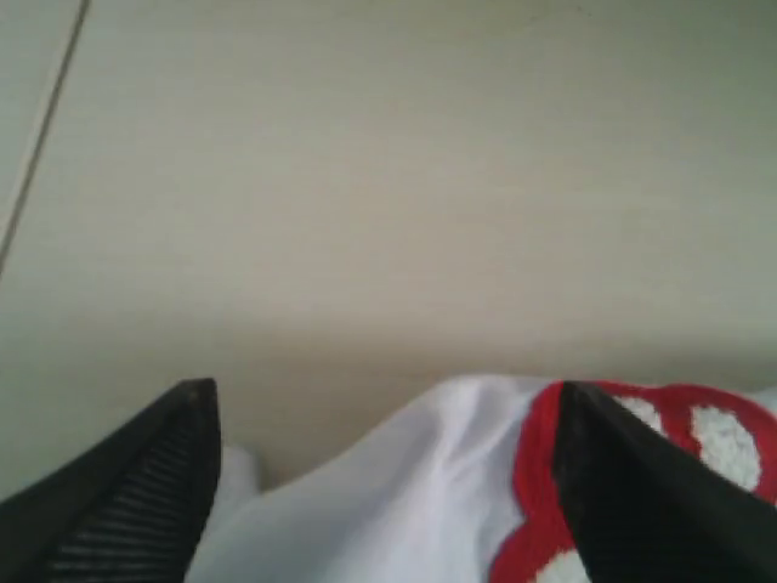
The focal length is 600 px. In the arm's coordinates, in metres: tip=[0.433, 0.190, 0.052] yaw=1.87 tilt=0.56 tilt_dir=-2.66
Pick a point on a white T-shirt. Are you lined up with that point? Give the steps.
White T-shirt: at (401, 511)
Where the gripper would land: (419, 406)
Error right in the image: about -0.006 m
Error up in the image: about -0.032 m
Image right, in the arm's axes = (cos(yaw), sin(yaw)) = (cos(1.87), sin(1.87)) = (-0.295, 0.956)
Image up, in the arm's axes = (-sin(yaw), cos(yaw)) = (-0.956, -0.295)
Move = error right * image right + error up * image up = -0.006 * (-0.295, 0.956) + (-0.032) * (-0.956, -0.295) = (0.032, 0.004) m
Goal = tip + move = (0.433, 0.190) + (0.032, 0.004) = (0.465, 0.194) m
Length of the move = sqrt(0.032^2 + 0.004^2) = 0.032 m
Lined up (within 0.02 m)? 0.032 >= 0.02, so no
